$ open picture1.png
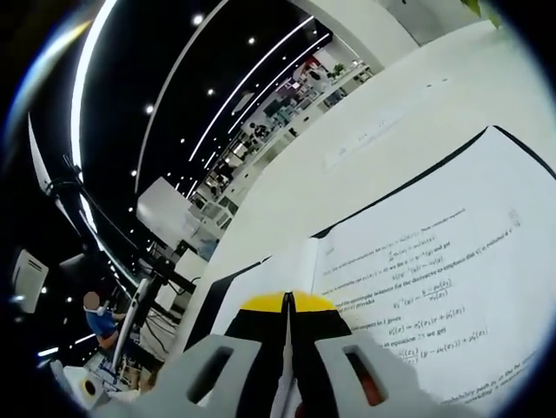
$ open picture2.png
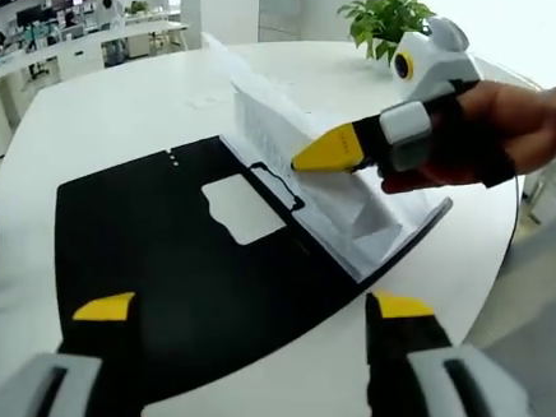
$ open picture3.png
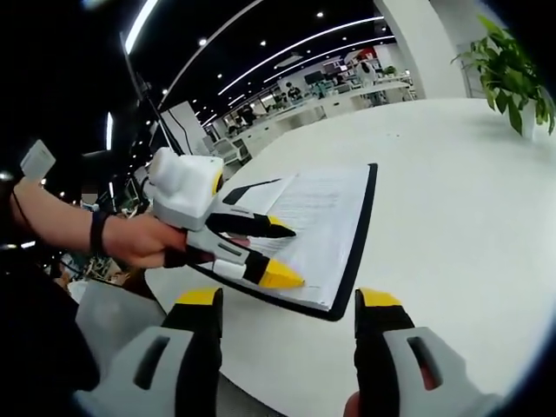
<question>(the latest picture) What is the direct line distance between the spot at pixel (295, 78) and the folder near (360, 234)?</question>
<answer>6.21m</answer>
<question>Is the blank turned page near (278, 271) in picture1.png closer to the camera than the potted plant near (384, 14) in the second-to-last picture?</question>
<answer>Yes</answer>
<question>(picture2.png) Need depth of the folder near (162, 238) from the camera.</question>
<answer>0.26m</answer>
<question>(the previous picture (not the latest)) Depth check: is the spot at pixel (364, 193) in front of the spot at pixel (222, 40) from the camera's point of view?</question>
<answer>Yes</answer>
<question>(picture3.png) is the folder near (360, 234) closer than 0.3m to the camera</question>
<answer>Yes</answer>
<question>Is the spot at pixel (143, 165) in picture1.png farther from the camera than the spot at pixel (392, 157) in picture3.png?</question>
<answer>Yes</answer>
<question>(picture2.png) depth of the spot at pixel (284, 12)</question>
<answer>2.69m</answer>
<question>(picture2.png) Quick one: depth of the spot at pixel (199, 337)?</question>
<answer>0.20m</answer>
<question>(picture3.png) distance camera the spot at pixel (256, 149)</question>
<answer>2.86m</answer>
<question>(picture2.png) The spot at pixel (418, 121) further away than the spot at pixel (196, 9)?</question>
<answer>No</answer>
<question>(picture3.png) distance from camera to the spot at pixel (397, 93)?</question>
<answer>3.24m</answer>
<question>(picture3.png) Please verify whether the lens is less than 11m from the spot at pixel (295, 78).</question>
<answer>Yes</answer>
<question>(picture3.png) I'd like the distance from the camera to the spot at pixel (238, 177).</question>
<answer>0.77m</answer>
